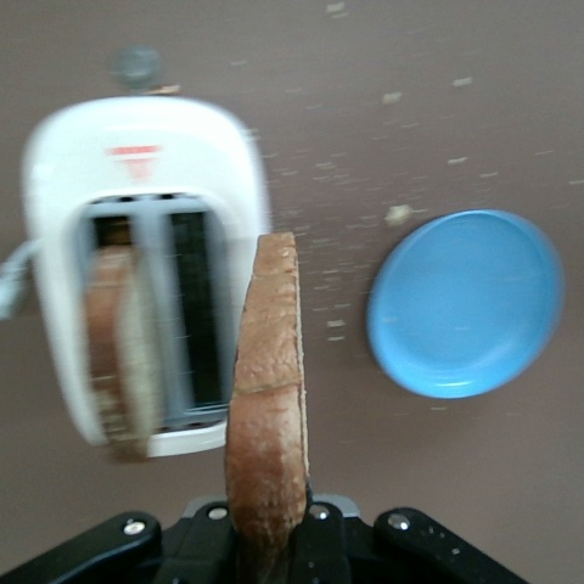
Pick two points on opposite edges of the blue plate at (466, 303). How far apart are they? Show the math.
True size ≈ 19.6 cm
Opposite edges: (465, 212), (465, 396)
Apparent size = 396 - 212 = 184 px
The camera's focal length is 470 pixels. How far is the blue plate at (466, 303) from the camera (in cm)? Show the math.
Depth = focal length · true size / apparent size = 470 · 19.6 / 184 = 50.1 cm
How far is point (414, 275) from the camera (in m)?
0.469
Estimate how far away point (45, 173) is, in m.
0.243
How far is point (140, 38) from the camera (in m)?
0.372
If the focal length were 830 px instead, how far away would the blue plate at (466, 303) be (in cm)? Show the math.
Depth = focal length · true size / apparent size = 830 · 19.6 / 184 = 88.4 cm
